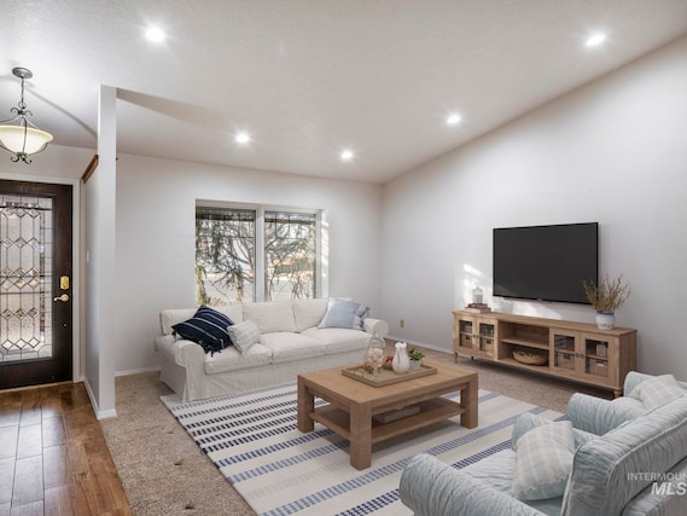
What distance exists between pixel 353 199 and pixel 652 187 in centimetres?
379

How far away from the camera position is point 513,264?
196 inches

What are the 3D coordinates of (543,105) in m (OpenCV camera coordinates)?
(2.23, -1.70, 4.75)

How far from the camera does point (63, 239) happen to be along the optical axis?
4.30 m

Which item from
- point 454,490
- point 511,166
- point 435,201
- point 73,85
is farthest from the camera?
point 435,201

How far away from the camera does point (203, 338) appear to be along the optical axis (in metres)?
3.94

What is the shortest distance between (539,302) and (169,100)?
4.35 metres

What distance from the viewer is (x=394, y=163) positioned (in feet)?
19.8

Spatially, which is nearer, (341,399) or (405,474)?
(405,474)

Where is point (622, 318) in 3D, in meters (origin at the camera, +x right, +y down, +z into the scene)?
(2.71, 0.59, 4.17)

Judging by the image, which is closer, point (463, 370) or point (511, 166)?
point (463, 370)

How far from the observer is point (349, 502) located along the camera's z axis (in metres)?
2.27

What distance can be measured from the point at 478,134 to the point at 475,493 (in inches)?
186

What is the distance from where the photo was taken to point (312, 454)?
2.79 metres

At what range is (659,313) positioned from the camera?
154 inches

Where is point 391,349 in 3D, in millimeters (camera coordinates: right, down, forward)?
(674, 1296, 5928)

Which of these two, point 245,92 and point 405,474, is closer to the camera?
point 405,474

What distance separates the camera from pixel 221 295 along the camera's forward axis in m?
5.45

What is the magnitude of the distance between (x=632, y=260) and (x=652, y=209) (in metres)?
0.50

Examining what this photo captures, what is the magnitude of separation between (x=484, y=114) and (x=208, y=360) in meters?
3.94

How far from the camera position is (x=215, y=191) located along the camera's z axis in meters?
5.26

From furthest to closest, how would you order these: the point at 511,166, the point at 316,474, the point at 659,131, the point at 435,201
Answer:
1. the point at 435,201
2. the point at 511,166
3. the point at 659,131
4. the point at 316,474

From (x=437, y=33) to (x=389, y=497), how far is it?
3.22 meters
